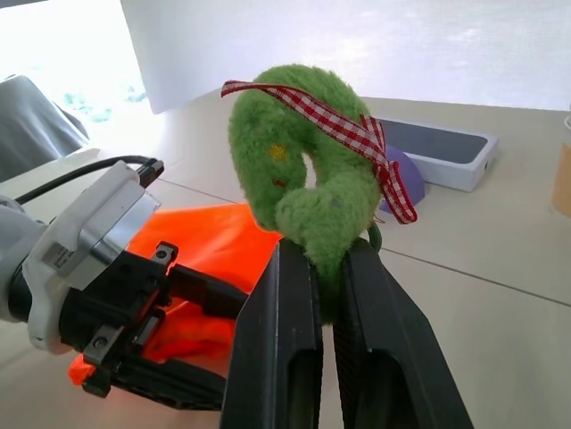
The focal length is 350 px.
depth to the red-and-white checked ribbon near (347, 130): 9cm
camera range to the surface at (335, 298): 8cm
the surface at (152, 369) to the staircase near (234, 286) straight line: not in view
